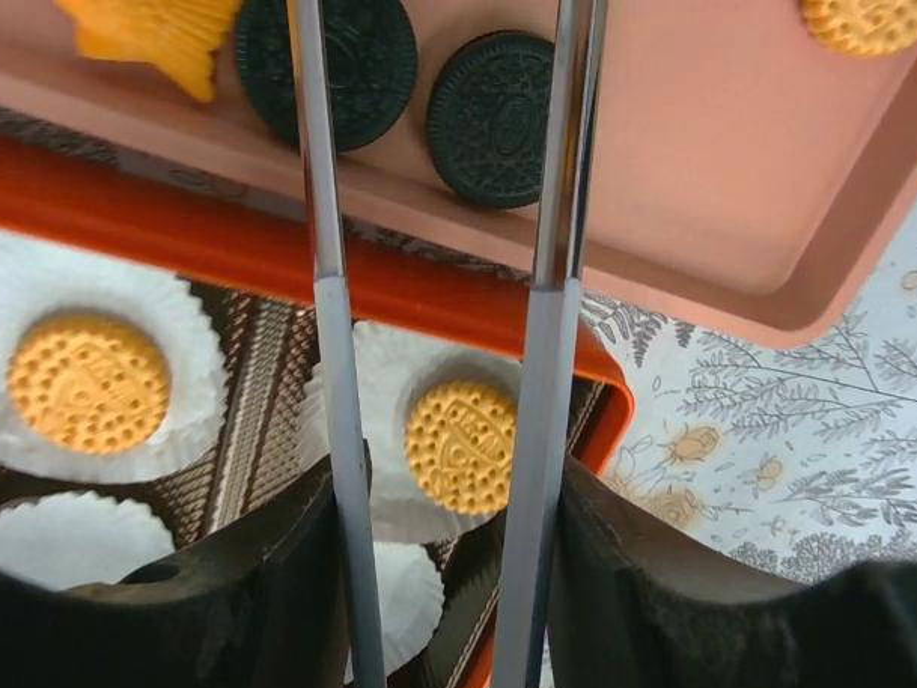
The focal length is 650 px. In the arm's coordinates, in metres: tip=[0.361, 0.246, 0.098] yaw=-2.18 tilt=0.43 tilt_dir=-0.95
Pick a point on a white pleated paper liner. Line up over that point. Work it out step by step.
White pleated paper liner: at (67, 541)
Going straight down, the gripper lands at: (448, 448)
Offset right in the picture: about -0.132 m
Offset up in the picture: about -0.081 m
Picture right, in the arm's axes = (cos(yaw), sin(yaw)) = (cos(-2.18), sin(-2.18)) = (-0.572, -0.820)
Picture up, in the arm's axes = (-sin(yaw), cos(yaw)) = (0.820, -0.572)
Move = offset right * picture right + offset up * picture up = -0.132 * (-0.572, -0.820) + (-0.081) * (0.820, -0.572) = (0.009, 0.155) m
New position = tip + move = (0.361, 0.246) + (0.009, 0.155) = (0.370, 0.401) m
Distance to move = sqrt(0.009^2 + 0.155^2) = 0.155 m
Already lined up (within 0.02 m)? 0.155 >= 0.02, so no
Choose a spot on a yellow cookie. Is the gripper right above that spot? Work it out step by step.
Yellow cookie: at (88, 377)
Going straight down, the gripper lands at: (448, 448)
Offset right in the picture: about -0.105 m
Offset up in the picture: about -0.010 m (measured in the arm's xy plane; from this camera angle, the point appears above the landing spot)
Picture right, in the arm's axes = (cos(yaw), sin(yaw)) = (cos(-2.18), sin(-2.18)) = (-0.572, -0.820)
Picture up, in the arm's axes = (-sin(yaw), cos(yaw)) = (0.820, -0.572)
Move = offset right * picture right + offset up * picture up = -0.105 * (-0.572, -0.820) + (-0.010) * (0.820, -0.572) = (0.052, 0.092) m
New position = tip + move = (0.361, 0.246) + (0.052, 0.092) = (0.413, 0.338) m
Distance to move = sqrt(0.052^2 + 0.092^2) = 0.106 m
Lined up (within 0.02 m)? 0.106 >= 0.02, so no
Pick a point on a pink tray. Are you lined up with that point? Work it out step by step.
Pink tray: at (771, 139)
Going straight down, the gripper lands at: (448, 448)
Offset right in the picture: about 0.112 m
Offset up in the picture: about 0.056 m
Picture right, in the arm's axes = (cos(yaw), sin(yaw)) = (cos(-2.18), sin(-2.18)) = (-0.572, -0.820)
Picture up, in the arm's axes = (-sin(yaw), cos(yaw)) = (0.820, -0.572)
Move = offset right * picture right + offset up * picture up = 0.112 * (-0.572, -0.820) + 0.056 * (0.820, -0.572) = (-0.018, -0.124) m
New position = tip + move = (0.361, 0.246) + (-0.018, -0.124) = (0.343, 0.122) m
Distance to move = sqrt((-0.018)^2 + (-0.124)^2) = 0.125 m
Lined up (within 0.02 m)? 0.125 >= 0.02, so no
